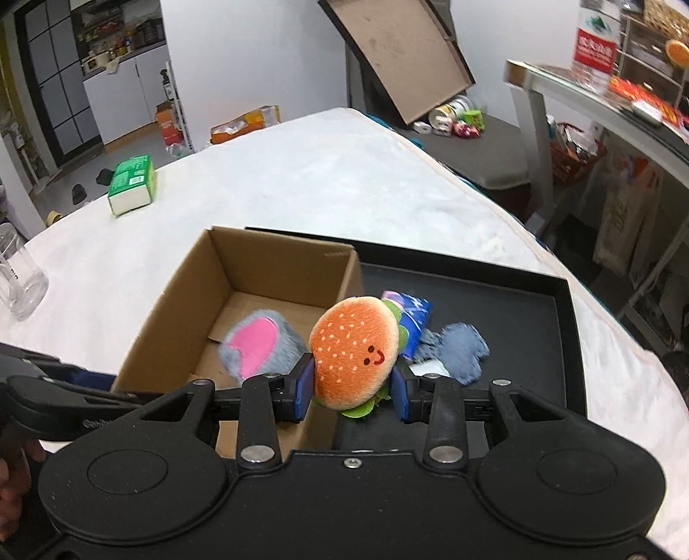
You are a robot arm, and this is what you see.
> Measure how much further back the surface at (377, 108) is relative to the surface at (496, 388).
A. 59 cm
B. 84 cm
A
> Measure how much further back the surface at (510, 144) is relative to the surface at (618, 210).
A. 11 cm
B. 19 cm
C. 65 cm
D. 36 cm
B
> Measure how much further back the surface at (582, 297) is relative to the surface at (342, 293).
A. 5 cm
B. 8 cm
B
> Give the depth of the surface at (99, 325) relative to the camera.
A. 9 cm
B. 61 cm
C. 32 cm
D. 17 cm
C
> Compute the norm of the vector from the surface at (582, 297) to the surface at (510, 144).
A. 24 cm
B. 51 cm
B
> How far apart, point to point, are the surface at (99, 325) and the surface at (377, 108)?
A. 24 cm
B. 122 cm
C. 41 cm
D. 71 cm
D
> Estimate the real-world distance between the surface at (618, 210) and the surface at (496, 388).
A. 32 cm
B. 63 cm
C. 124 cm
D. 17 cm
B
